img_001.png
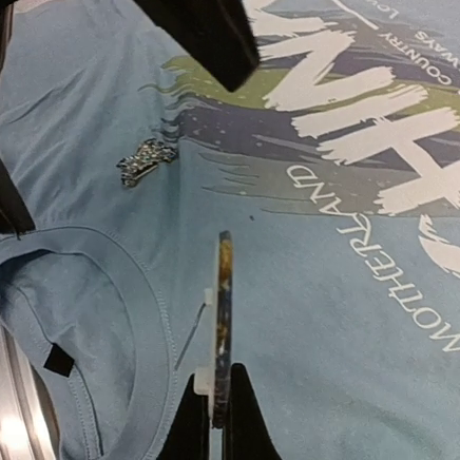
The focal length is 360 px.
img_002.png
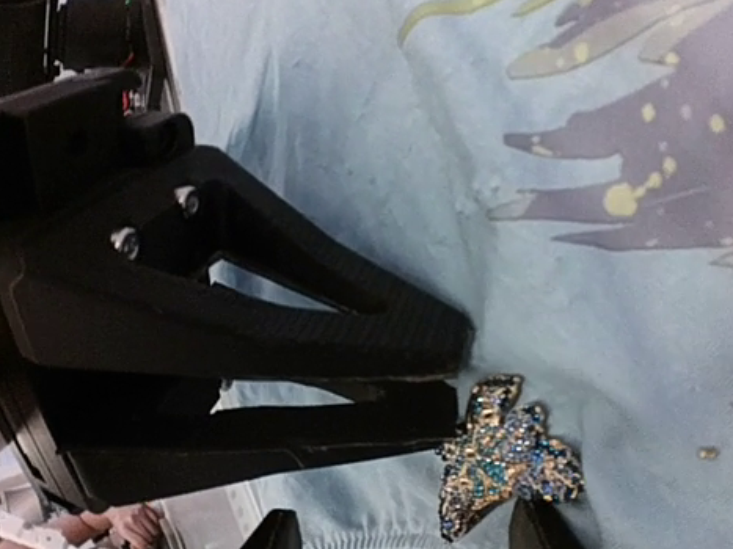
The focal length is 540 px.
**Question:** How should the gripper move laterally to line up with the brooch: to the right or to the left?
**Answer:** right

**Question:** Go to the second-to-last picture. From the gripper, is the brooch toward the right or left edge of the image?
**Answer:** left

